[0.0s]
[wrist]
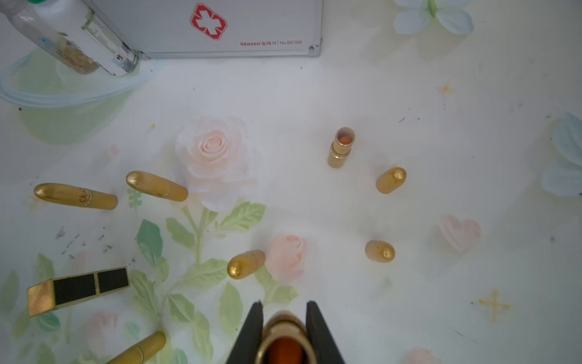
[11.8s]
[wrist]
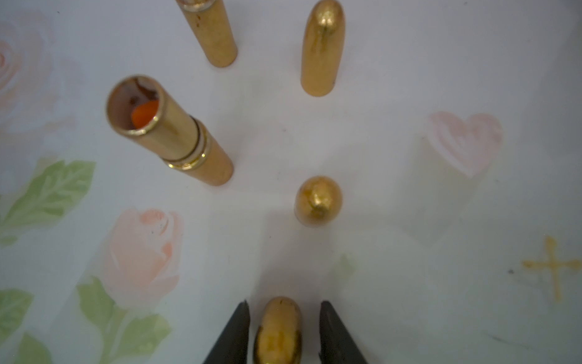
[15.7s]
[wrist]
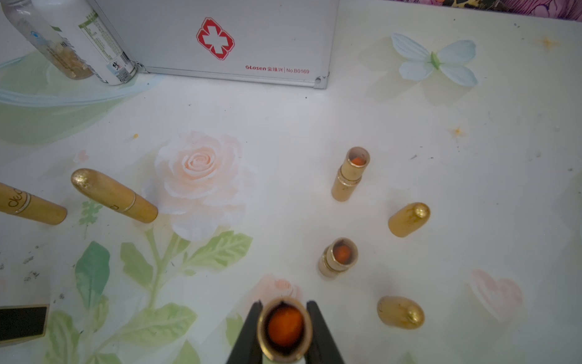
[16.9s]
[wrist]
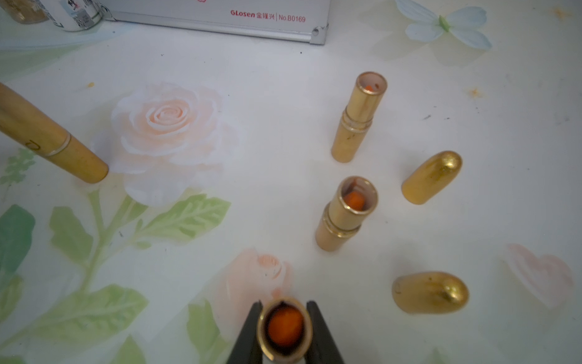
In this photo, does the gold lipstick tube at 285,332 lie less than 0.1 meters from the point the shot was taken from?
Yes.

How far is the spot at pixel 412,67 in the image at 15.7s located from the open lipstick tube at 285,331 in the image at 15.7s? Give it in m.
0.319

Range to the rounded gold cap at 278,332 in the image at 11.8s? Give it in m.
0.074

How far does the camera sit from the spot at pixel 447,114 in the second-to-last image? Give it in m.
0.245

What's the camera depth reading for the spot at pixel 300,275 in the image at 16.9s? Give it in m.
0.125

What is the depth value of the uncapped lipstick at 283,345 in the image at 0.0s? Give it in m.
0.062

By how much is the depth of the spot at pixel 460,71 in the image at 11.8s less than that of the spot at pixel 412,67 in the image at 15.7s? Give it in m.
0.159

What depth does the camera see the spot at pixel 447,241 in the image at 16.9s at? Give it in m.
0.139

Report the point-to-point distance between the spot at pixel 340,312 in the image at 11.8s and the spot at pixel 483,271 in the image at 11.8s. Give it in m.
0.070

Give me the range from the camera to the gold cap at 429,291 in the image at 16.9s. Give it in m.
0.098

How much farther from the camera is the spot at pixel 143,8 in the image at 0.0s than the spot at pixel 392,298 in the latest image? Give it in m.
0.104

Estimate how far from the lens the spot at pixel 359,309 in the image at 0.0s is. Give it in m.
0.207

